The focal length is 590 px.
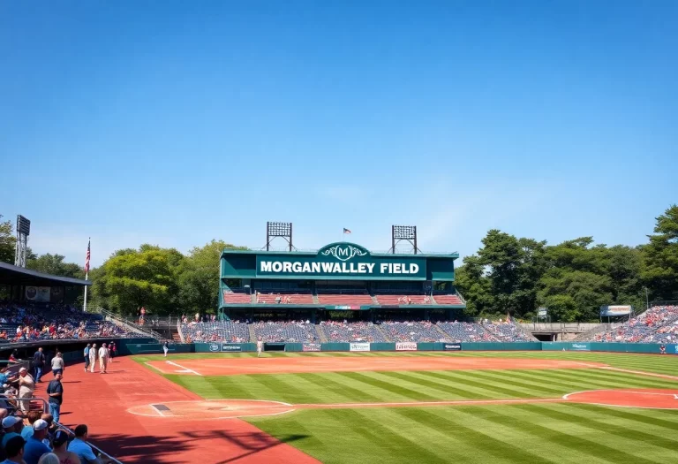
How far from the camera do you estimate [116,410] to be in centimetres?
2355

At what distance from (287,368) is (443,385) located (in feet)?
45.0

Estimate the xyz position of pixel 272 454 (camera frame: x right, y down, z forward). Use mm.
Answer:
(-1856, 6194, 16328)

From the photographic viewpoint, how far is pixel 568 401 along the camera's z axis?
26156 millimetres

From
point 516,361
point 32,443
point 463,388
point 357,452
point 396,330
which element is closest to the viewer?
point 32,443

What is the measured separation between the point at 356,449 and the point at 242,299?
188 ft

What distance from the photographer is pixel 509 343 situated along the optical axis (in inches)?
2650

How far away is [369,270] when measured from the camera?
77.1 m

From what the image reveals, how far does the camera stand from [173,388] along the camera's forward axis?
101ft

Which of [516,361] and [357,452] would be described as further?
[516,361]

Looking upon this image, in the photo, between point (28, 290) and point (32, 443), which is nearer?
point (32, 443)

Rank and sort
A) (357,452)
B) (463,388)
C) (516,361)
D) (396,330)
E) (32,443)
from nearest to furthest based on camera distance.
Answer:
(32,443) < (357,452) < (463,388) < (516,361) < (396,330)

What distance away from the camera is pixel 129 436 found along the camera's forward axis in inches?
731

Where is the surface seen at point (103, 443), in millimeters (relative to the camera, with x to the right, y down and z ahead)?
(-7045, 6318, 17562)

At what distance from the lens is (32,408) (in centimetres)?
1689

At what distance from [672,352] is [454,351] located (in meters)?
21.6

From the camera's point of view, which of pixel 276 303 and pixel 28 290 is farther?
pixel 276 303

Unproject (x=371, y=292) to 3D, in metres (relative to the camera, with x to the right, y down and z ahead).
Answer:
(4.31, 8.14, 78.38)

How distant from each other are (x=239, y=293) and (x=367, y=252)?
1732 cm

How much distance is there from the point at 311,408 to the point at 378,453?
8091 mm

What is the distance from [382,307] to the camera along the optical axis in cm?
7469

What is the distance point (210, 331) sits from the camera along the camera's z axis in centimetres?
6650

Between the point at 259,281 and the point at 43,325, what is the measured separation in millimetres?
31133
